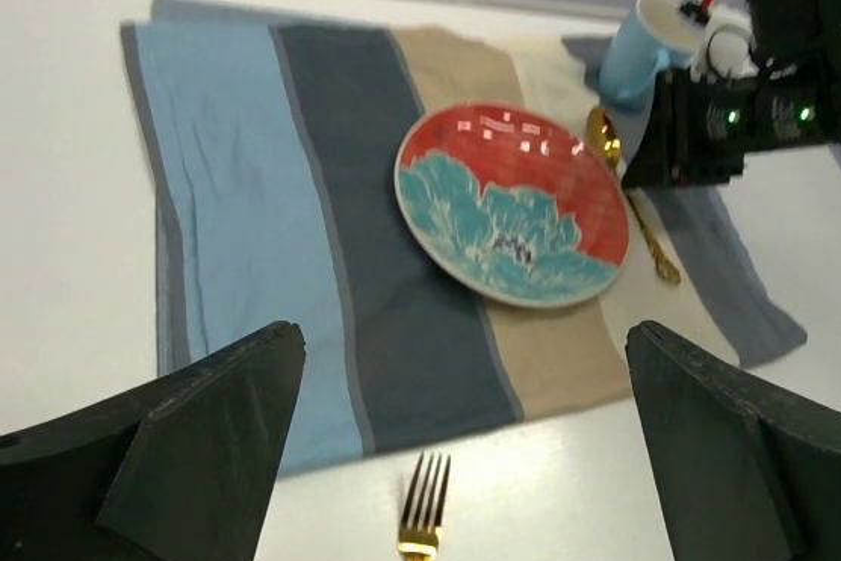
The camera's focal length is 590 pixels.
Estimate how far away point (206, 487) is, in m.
0.099
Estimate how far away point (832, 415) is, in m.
0.085
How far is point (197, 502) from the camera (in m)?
0.097
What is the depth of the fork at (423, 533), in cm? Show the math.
Real size ≈ 2.7 cm
Edges: (398, 530), (439, 536)
Apparent size = √((439 - 398)² + (536 - 530)²) = 41 px
Distance from the camera = focal length × real size / apparent size = 590 × 2.7 / 41 = 38.9 cm
